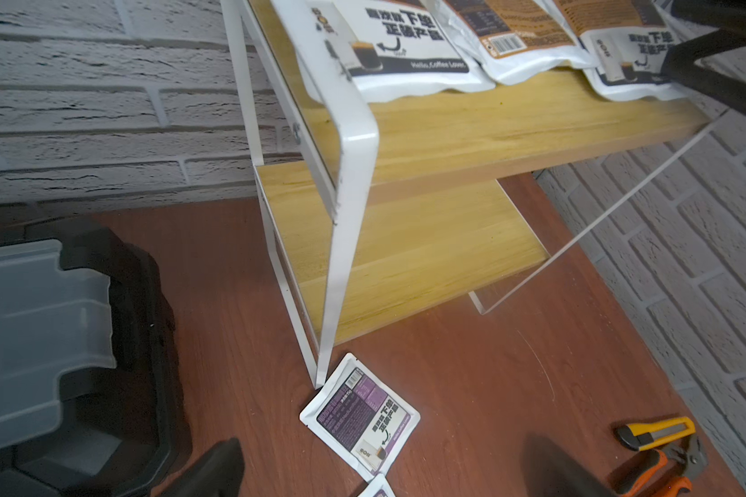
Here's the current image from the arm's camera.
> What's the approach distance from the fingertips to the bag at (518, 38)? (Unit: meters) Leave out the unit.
0.14
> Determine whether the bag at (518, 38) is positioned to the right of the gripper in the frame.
yes
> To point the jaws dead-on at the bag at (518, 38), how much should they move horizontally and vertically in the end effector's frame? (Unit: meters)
0.07 to the right; 0.12 up
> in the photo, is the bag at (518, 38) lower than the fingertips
no
